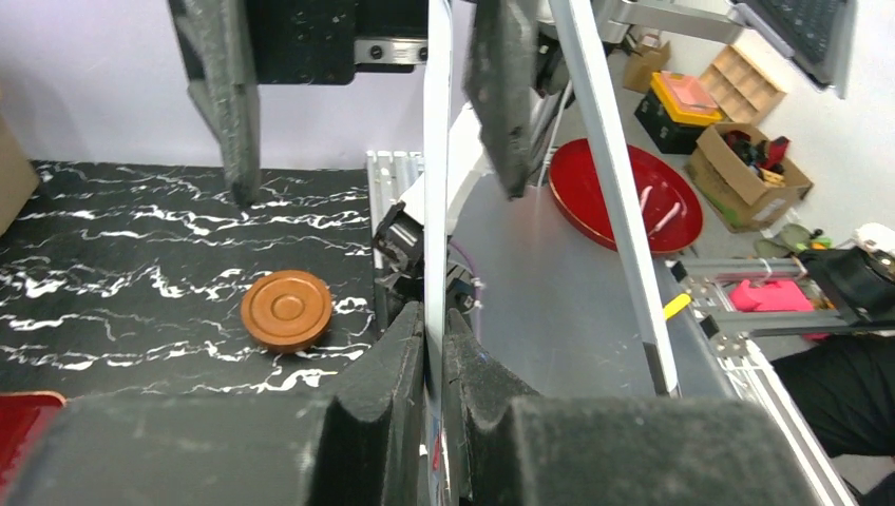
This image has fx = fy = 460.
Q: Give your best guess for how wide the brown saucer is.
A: 0.110 metres
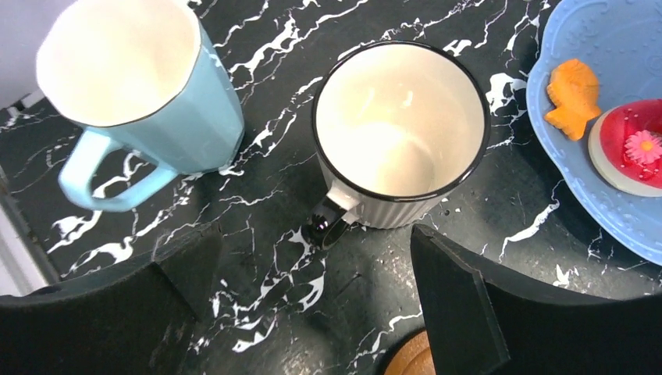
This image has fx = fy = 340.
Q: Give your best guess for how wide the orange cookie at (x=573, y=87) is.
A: 0.042 metres
